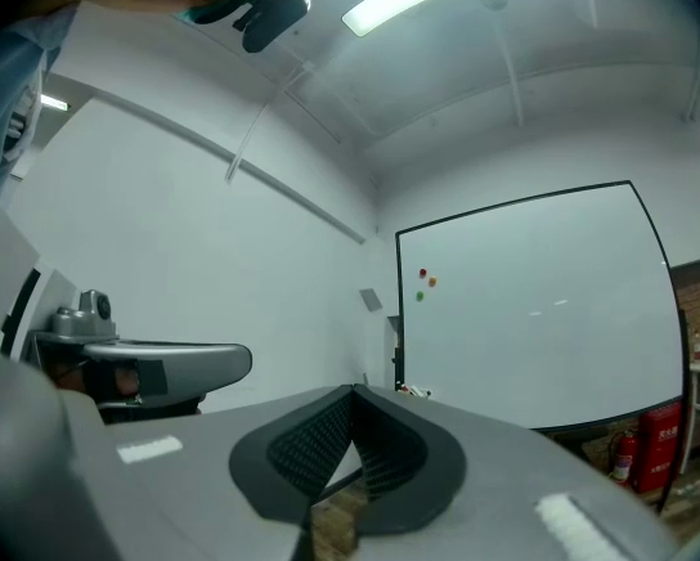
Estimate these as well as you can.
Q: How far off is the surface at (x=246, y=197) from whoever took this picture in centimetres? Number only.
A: 104.5
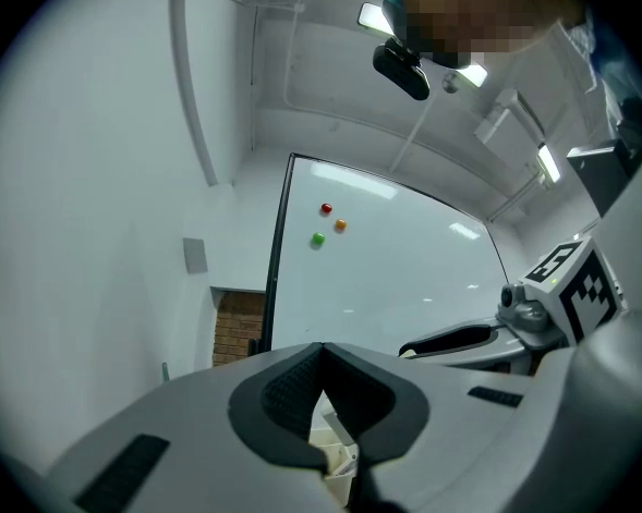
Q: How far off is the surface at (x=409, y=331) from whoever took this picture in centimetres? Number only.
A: 32.9
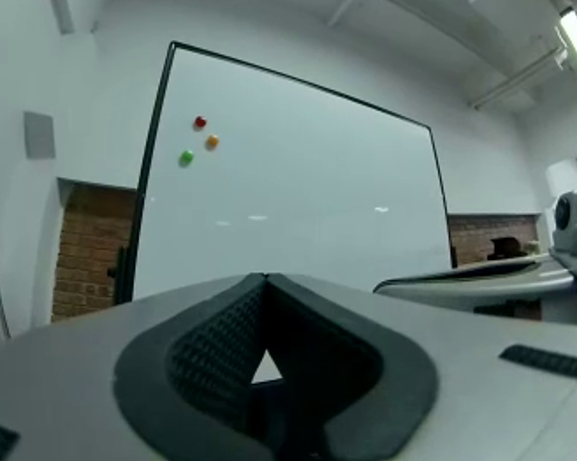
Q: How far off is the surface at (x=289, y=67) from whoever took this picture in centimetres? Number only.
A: 154.3
